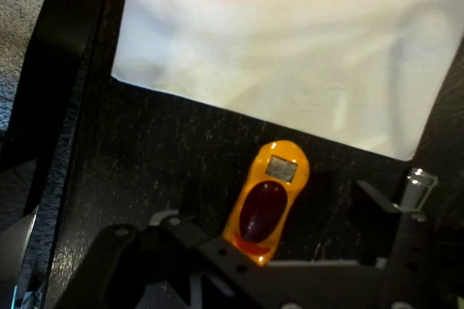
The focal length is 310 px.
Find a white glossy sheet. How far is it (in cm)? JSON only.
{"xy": [283, 64], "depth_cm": 16.1}
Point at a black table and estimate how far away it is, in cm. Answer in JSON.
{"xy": [146, 150], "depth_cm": 17.2}
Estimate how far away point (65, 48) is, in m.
0.409
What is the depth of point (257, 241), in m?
0.165
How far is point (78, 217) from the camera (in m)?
0.181
